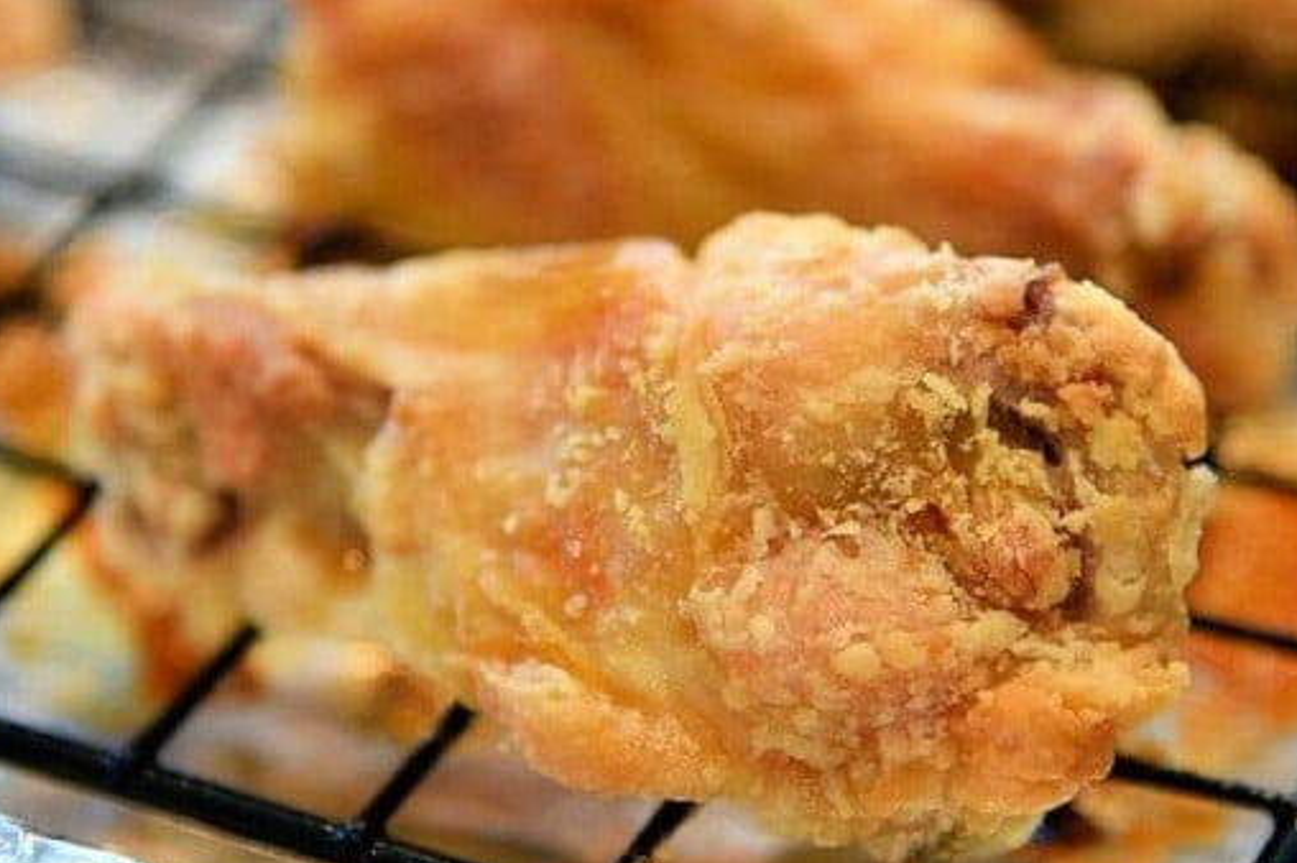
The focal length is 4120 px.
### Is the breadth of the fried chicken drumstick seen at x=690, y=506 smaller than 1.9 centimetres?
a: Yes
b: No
b: No

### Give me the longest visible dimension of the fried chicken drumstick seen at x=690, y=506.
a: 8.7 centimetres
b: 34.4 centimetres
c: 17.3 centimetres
a: 8.7 centimetres

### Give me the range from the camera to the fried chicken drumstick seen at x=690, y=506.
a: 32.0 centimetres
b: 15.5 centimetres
a: 32.0 centimetres

